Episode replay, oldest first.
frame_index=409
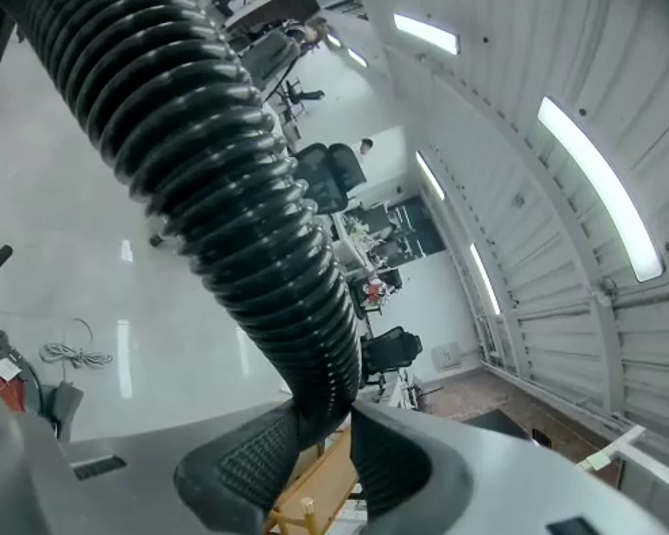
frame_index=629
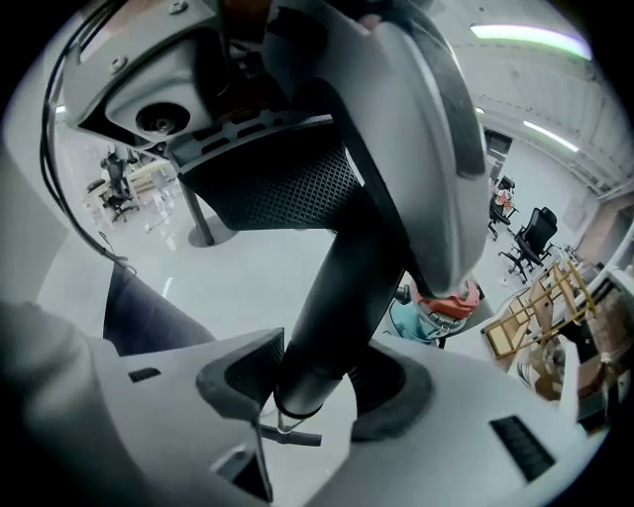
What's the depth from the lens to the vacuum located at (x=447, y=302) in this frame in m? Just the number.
0.45
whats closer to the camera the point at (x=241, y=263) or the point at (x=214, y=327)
point at (x=214, y=327)
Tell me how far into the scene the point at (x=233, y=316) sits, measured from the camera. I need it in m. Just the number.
0.75
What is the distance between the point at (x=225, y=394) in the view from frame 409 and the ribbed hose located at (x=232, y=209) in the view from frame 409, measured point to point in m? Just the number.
1.35
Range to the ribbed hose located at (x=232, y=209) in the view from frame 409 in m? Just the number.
0.06
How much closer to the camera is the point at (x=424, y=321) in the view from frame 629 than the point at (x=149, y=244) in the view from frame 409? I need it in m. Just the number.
0.41
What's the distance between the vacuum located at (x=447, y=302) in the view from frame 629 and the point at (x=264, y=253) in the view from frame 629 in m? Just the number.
1.11
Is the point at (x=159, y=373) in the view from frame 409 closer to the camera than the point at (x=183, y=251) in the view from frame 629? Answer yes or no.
Yes.
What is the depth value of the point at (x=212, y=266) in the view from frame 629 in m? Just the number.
0.97
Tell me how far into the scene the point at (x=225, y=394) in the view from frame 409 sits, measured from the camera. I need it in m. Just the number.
0.98
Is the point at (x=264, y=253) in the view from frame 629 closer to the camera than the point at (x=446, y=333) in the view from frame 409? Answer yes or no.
Yes.
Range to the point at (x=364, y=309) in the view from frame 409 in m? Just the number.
3.15
